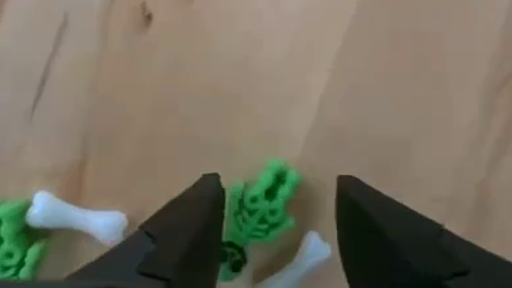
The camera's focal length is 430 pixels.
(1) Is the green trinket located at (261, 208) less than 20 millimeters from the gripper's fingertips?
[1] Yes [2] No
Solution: 1
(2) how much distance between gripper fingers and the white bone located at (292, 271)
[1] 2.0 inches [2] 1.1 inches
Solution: 2
